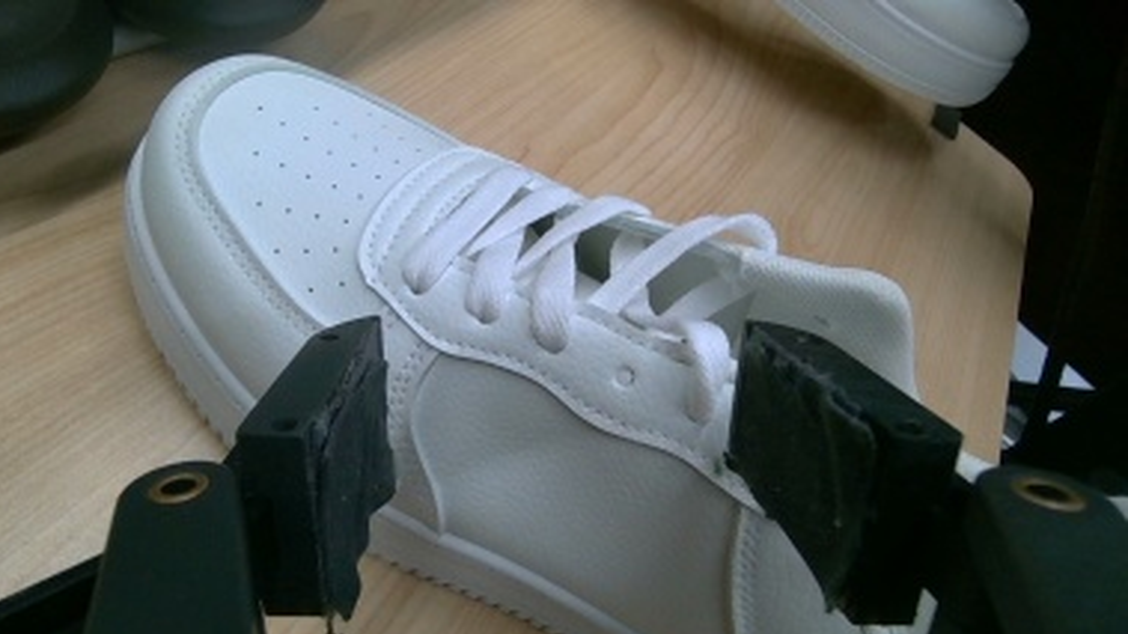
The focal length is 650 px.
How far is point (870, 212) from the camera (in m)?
0.360
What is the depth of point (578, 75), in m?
0.321
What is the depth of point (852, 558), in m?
0.074
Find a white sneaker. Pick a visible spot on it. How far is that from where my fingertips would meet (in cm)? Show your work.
Where the fingertips would meet: at (554, 368), depth ≈ 11.2 cm
White sneaker: at (319, 212), depth ≈ 15.3 cm
Ahead = object depth − fingertip depth = 15.3 − 11.2 = 4.1 cm
Right of the fingertips ≈ -5.2 cm
Down from the fingertips ≈ -3.6 cm
Straight-line distance = √(ahead² + right² + down²) = √(4.1² + (-5.2)² + (-3.6)²) = 7.5 cm
